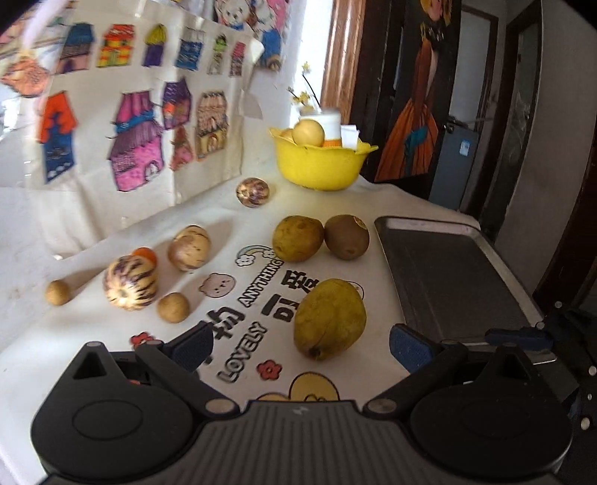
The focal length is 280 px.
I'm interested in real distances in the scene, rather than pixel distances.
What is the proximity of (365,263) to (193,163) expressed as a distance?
0.875 feet

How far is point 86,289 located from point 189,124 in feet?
0.789

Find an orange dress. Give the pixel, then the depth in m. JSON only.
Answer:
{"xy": [414, 123], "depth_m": 0.967}

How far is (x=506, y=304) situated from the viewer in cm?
28.3

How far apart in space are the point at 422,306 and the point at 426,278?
0.058m

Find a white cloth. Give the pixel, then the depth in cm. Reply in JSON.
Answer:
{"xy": [74, 332], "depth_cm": 17.8}

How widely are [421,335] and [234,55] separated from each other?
43.9 cm

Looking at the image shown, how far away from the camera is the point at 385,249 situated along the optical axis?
35.4 cm

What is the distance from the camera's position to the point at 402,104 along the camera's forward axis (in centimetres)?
83.9

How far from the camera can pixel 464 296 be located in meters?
0.298

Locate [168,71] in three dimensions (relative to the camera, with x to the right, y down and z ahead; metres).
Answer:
(-0.153, -0.216, 0.236)

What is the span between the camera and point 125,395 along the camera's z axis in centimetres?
5.3

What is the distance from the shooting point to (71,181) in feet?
0.610

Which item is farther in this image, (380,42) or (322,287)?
(380,42)

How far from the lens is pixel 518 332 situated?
0.161 m

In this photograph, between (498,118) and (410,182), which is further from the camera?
(498,118)

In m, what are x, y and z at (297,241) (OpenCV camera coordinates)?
(-0.004, -0.019, 0.292)

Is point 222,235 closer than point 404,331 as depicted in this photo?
No

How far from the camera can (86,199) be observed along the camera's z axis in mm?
205

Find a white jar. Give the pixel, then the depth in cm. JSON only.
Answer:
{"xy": [330, 123], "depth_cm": 46.6}
